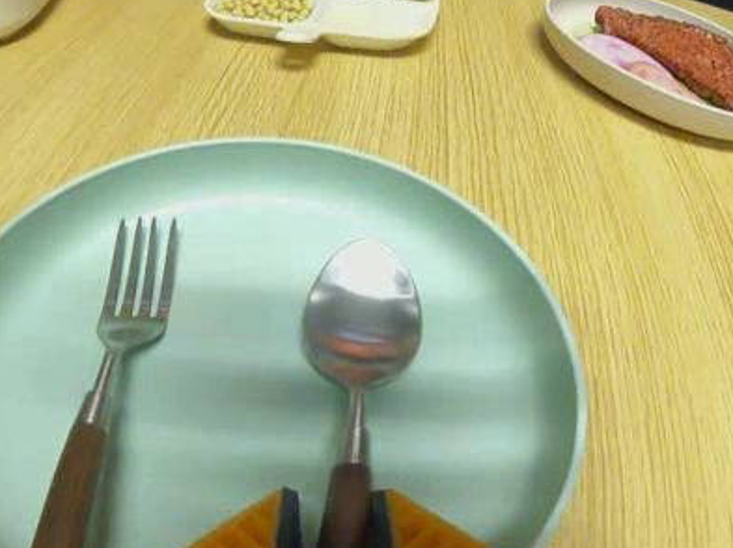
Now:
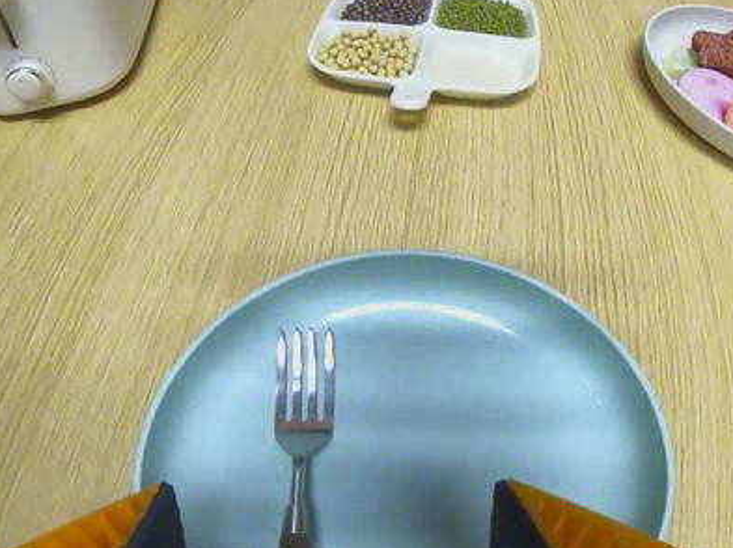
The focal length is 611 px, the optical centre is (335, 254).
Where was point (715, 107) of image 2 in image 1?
[616, 62]
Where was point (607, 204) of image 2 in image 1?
[497, 137]
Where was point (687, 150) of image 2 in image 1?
[586, 102]
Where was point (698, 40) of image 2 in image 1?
[602, 13]
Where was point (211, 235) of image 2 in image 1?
[73, 147]
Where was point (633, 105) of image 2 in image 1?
[530, 64]
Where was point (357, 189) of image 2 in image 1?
[231, 112]
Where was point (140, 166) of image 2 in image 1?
[20, 94]
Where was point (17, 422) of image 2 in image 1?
out of view
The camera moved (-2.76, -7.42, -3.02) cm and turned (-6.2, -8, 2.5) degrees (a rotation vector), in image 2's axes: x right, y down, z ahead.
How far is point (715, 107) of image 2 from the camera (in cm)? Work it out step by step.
Match in image 1: (616, 62)
Lens distortion: too large to triangulate
Depth ≈ 33.3 cm
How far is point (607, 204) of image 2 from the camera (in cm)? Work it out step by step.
Match in image 1: (497, 137)
Lens distortion: too large to triangulate
Depth ≈ 31.0 cm
